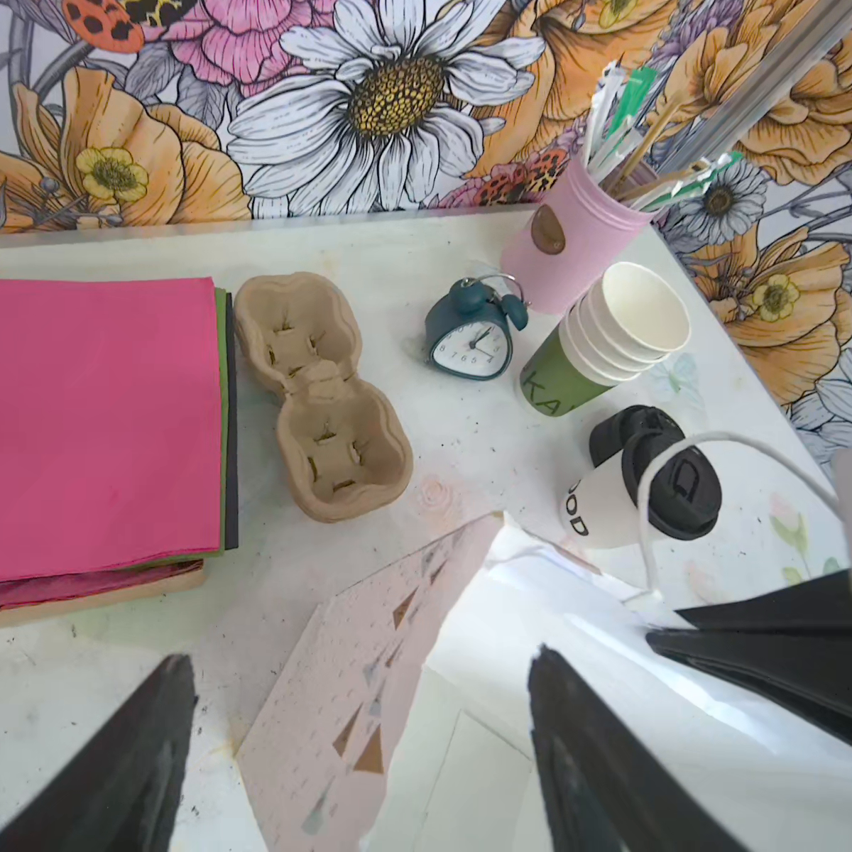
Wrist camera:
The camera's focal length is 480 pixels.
Nudging the alarm clock sideways with fingers on its right side in the camera's view: away from the gripper or toward the gripper?
toward the gripper
In a Ken Burns effect going from the brown pulp cup carrier to the alarm clock, does the view drift left or right?
right
Turn this picture upside down. Is the brown pulp cup carrier then on the right or left of the green cup?
right
Suppose a robot drags the green cup a little to the left. Relative to the image, is that away from the centre or toward the centre?
toward the centre
